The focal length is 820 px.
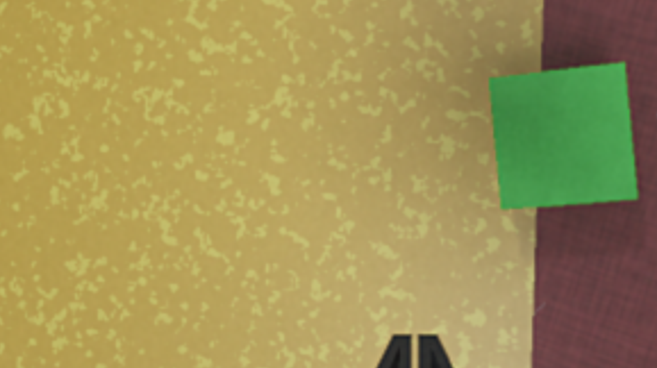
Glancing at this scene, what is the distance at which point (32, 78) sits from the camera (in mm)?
342

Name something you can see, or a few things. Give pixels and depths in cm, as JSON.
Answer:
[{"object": "cube", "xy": [562, 137], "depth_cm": 24.3}]

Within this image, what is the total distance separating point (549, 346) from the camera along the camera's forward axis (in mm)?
288

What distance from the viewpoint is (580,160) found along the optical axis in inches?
9.52

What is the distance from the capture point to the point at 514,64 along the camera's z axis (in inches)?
11.28

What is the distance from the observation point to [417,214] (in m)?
0.30
